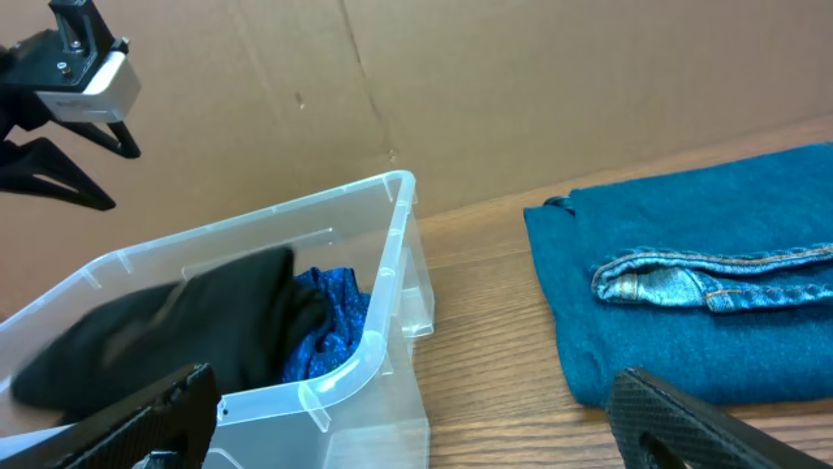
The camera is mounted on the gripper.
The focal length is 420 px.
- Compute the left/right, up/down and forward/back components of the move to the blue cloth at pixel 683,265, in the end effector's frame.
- 17.7 cm right, then 6.3 cm down, then 17.2 cm forward.
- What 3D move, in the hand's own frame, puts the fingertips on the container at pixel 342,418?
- 3.3 cm left, then 8.9 cm down, then 7.0 cm forward.
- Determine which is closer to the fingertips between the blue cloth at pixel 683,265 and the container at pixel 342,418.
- The container.
